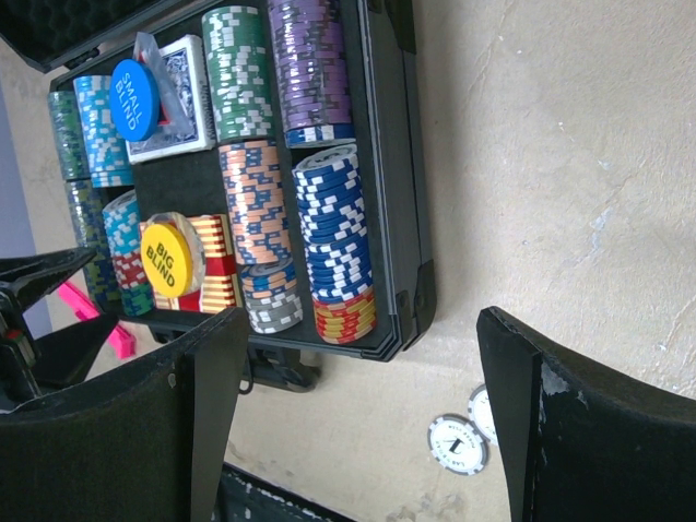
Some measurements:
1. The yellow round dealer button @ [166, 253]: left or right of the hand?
left
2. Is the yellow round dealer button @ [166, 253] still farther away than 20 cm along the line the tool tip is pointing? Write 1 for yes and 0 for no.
0
